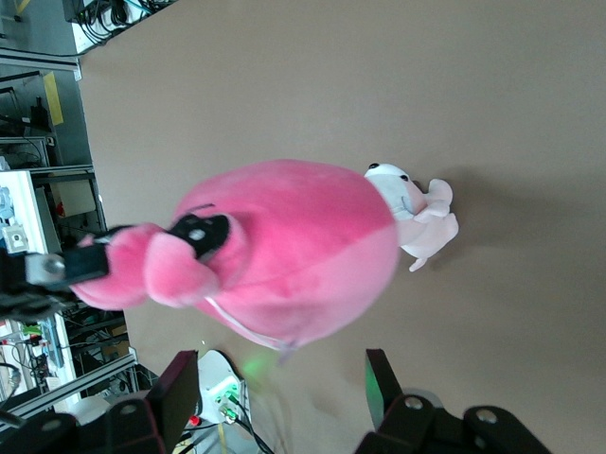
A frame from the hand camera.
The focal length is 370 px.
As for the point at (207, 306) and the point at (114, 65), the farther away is the point at (114, 65).
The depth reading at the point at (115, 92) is 118 cm.
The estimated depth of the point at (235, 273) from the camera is 27 cm.
